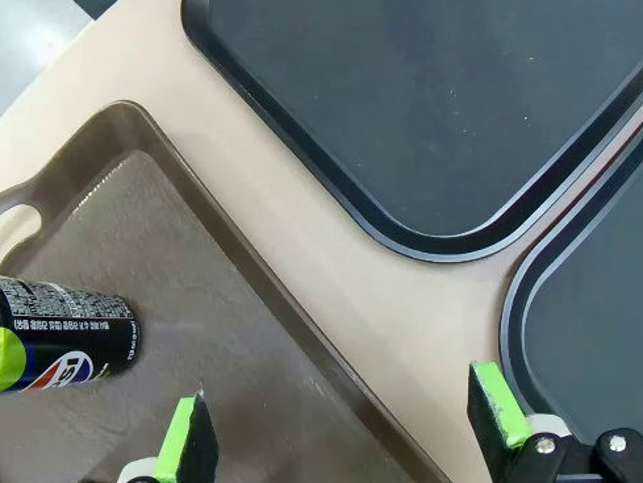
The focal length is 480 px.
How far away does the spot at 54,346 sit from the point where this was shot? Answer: 0.176 m
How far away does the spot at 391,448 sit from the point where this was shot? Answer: 0.226 m
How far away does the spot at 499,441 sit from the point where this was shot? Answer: 0.101 m
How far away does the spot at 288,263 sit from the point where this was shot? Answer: 0.249 m
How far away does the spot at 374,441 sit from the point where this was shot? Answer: 0.229 m
